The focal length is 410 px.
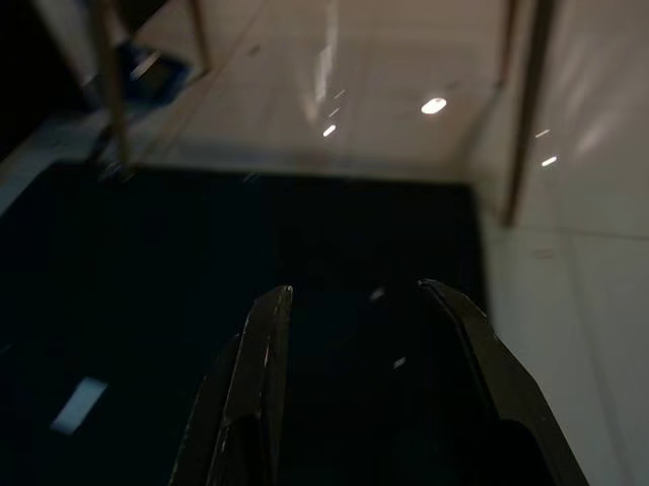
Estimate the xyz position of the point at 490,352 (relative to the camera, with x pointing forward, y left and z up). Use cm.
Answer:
(7.8, -3.1, -2.2)

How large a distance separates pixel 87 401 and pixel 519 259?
0.948 metres

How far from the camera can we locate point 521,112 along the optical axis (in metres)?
0.838

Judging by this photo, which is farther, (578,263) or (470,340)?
(578,263)

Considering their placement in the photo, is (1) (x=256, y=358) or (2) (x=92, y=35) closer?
(1) (x=256, y=358)

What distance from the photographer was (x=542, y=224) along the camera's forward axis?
1006 mm

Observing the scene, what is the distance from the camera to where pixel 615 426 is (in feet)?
2.422

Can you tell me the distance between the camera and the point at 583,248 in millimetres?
956

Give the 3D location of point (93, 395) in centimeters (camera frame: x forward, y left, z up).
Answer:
(80.6, 44.6, -30.6)

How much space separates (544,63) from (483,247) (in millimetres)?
397

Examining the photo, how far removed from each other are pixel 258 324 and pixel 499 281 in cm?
91.3

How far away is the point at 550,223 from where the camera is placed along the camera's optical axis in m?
1.008

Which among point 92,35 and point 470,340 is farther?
point 92,35

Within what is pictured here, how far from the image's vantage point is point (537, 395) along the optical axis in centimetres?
7.2

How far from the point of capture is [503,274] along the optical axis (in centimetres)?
92.0

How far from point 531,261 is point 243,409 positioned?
996 mm

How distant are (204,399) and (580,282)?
1014mm

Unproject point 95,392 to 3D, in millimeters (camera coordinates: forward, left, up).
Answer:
(809, 444, -302)

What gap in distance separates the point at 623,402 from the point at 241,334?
0.922 metres

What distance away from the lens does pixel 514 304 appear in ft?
2.874

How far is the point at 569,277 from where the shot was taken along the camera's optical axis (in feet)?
2.987
